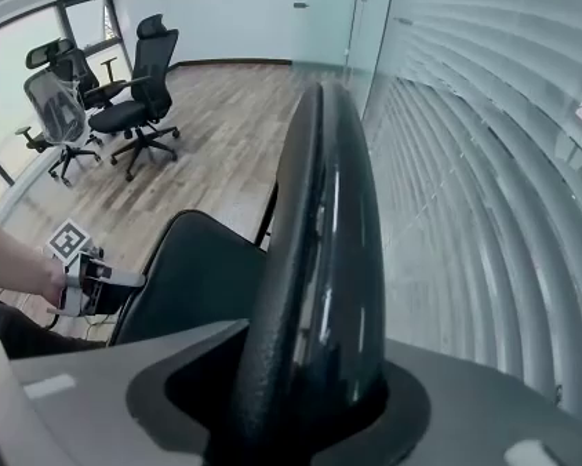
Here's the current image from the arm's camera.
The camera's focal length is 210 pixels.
Of pixel 195,76 and pixel 286,108, which one is farther from the camera? Use a full sentence.
=> Of the pair pixel 286,108 and pixel 195,76, the one farther out is pixel 195,76.
Of pixel 157,225 and pixel 298,53, which one is farther from the camera? Use a full sentence.
=> Of the pair pixel 298,53 and pixel 157,225, the one farther out is pixel 298,53.
Of pixel 208,46 and pixel 301,83, which one is farther from the camera? Use a full sentence.
=> Of the pair pixel 301,83 and pixel 208,46, the one farther out is pixel 208,46.
Determine the distance from pixel 219,175 to pixel 195,76. A rough figure will do. Tell me briefly.
=> Straight-line distance, pixel 219,175 to pixel 195,76: 3.2m.
